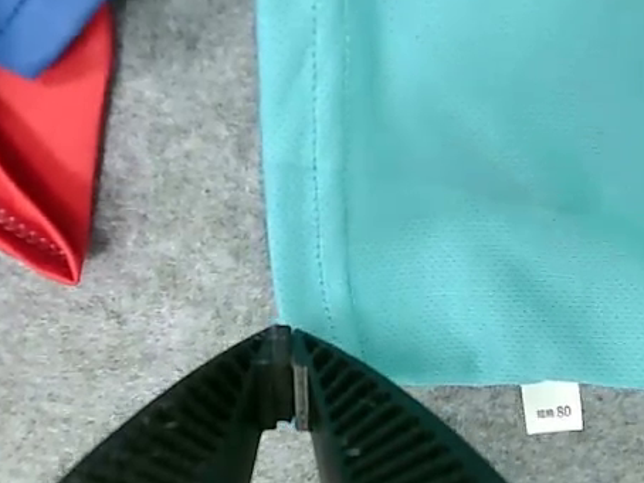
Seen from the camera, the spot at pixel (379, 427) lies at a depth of 10 cm.
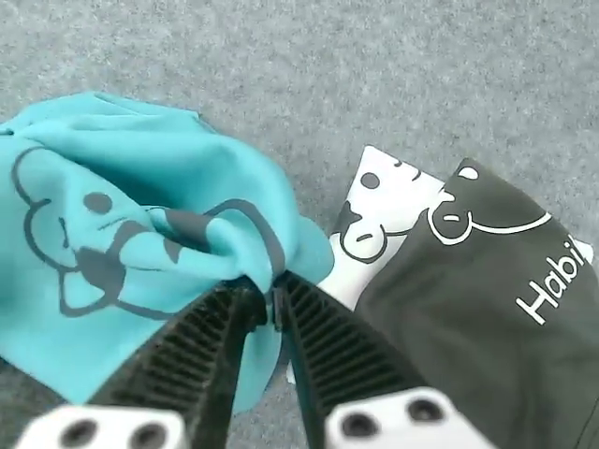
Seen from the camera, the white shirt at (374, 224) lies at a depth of 25 cm.
